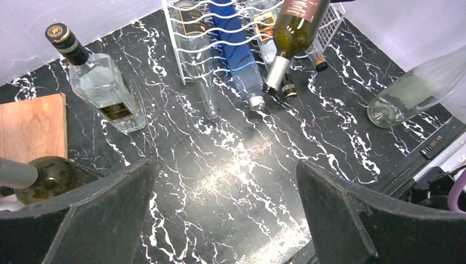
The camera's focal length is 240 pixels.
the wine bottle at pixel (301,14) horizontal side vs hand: Right
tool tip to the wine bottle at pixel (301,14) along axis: 30 centimeters
